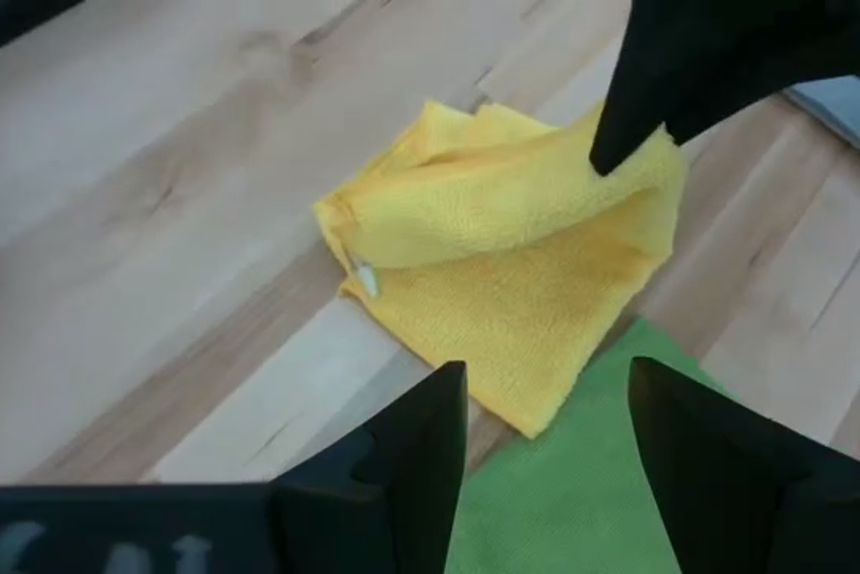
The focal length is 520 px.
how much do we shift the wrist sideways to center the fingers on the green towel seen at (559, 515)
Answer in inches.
Right by 0.8 inches.
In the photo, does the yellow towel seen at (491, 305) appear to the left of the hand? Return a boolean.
True
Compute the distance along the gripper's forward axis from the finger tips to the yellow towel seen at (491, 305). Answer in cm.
16.2 centimetres.
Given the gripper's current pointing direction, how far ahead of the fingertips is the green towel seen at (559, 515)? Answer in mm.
107 millimetres.
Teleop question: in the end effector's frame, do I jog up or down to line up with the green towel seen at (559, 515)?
Down.
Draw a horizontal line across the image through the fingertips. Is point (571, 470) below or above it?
Below.
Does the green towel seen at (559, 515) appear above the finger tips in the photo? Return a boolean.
False.
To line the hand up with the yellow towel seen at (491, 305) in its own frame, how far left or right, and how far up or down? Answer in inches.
Left by 0.6 inches, then down by 1.8 inches.
